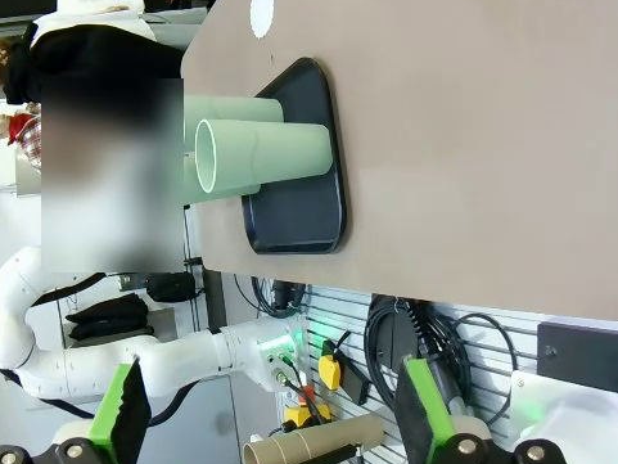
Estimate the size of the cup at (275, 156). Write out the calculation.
Real span ≈ 17.1 cm
Edge pixels: (195, 156), (332, 156)
Span in pixels = 332 - 195 = 137 px
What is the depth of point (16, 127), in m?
2.148
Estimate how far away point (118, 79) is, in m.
1.830
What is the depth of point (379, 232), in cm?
50.7
